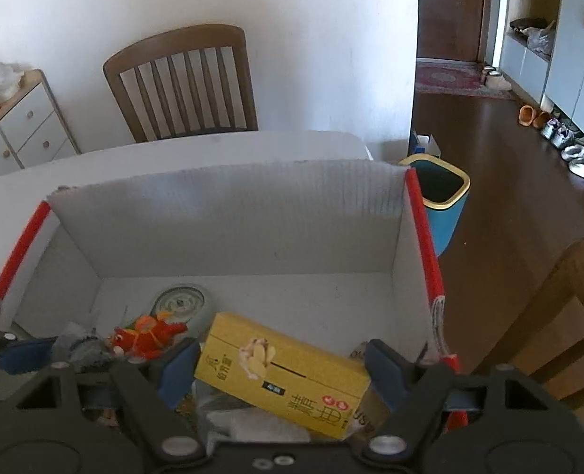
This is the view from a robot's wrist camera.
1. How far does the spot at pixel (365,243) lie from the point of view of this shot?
~0.256 m
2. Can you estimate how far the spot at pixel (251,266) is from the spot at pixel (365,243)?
~0.093 m
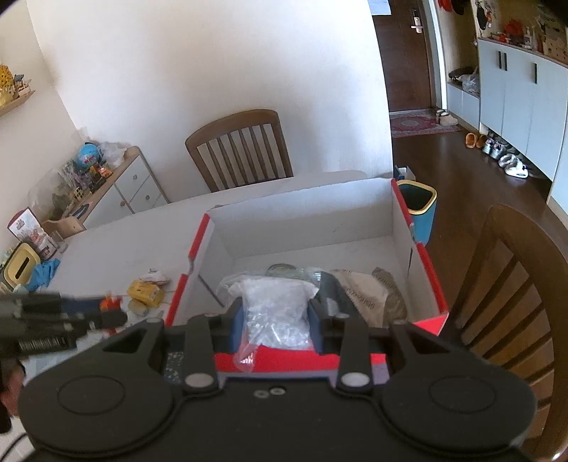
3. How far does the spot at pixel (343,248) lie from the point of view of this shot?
~0.405 m
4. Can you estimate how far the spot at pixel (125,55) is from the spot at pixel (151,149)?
~0.539 m
